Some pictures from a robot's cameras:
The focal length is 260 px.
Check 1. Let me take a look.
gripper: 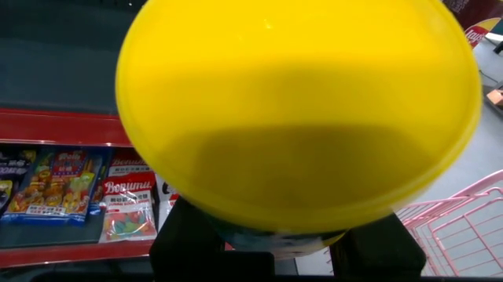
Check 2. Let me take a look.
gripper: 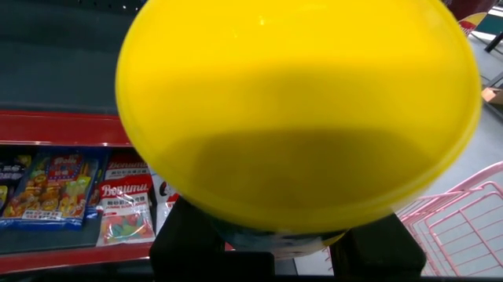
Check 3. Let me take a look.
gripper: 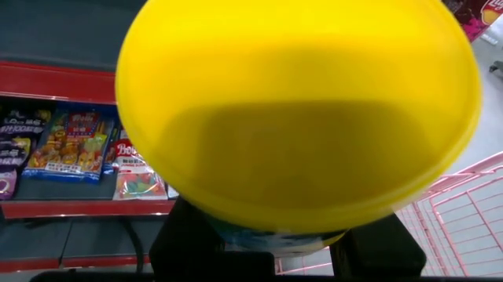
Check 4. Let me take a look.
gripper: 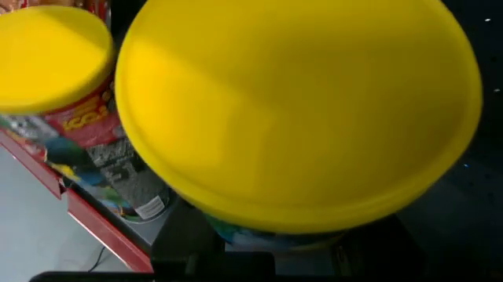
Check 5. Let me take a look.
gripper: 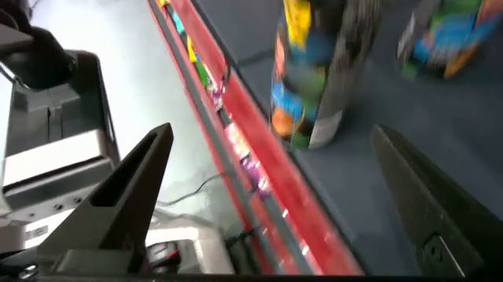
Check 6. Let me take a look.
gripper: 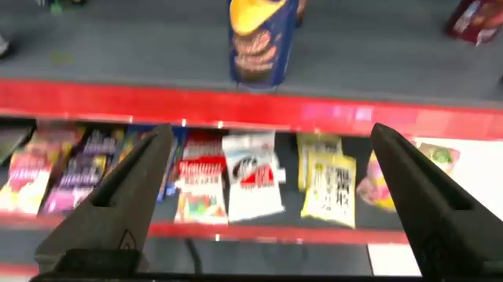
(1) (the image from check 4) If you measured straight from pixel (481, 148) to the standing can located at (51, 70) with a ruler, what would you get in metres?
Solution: 0.400 metres
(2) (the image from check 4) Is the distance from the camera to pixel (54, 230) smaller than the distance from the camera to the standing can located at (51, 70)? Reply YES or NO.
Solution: NO
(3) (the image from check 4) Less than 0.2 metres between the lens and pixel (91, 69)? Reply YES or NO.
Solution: YES
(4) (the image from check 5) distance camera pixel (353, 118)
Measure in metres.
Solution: 0.241 metres
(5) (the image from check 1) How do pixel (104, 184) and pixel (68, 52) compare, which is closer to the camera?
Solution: pixel (68, 52)
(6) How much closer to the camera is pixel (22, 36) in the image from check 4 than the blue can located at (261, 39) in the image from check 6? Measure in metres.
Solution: 0.122 metres
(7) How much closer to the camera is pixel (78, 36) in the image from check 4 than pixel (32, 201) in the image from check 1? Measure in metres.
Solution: 0.477 metres
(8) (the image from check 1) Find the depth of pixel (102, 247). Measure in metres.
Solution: 0.595 metres
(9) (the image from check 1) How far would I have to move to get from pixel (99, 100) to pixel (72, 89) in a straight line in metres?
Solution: 0.040 metres
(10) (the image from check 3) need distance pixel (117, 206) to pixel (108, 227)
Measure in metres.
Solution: 0.419 metres
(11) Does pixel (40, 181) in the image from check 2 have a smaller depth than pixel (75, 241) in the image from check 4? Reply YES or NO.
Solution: YES
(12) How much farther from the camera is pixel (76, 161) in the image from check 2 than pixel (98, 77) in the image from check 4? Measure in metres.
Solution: 0.573 metres
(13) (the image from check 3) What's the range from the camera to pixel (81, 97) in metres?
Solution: 0.305 metres
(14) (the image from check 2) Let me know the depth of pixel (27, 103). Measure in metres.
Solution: 0.293 metres
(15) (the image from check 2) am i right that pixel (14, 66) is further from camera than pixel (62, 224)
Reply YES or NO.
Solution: NO
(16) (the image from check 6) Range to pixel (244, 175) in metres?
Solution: 0.660 metres
